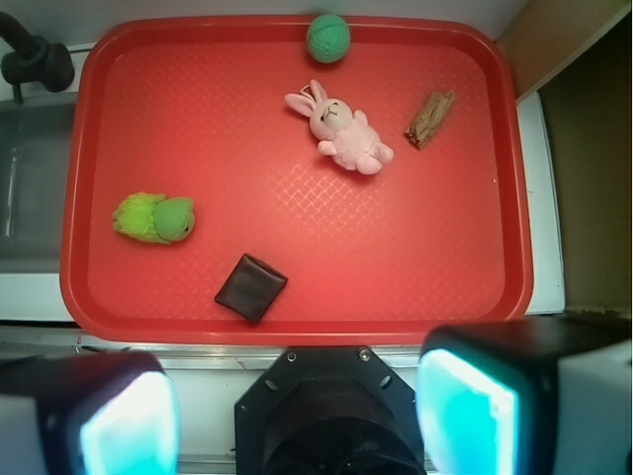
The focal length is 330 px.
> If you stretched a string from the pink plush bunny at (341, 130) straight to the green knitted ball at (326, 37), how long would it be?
My estimate is 0.090 meters.
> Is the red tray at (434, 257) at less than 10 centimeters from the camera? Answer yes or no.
no
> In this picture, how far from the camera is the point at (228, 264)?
Looks like 0.292 meters.
